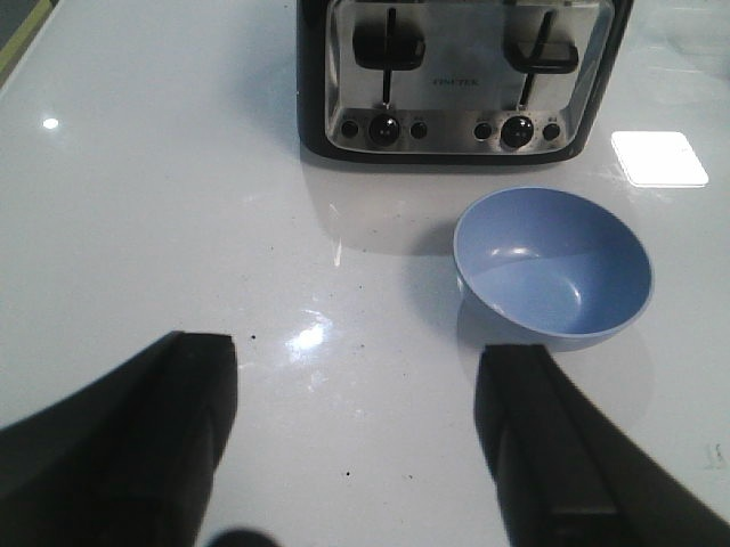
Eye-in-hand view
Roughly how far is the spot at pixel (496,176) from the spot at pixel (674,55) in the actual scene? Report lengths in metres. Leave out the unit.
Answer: 0.323
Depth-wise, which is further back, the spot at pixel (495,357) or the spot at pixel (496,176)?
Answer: spot at pixel (496,176)
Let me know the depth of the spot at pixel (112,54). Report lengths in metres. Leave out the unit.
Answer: 0.628
